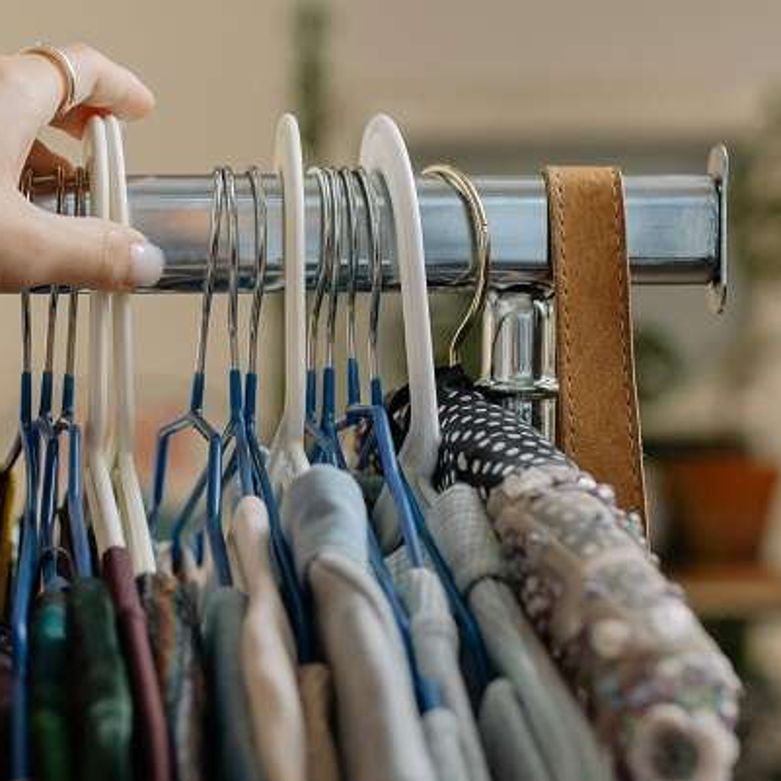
the hanging clothes at (596, 598) z distance from camera: 26.5 in
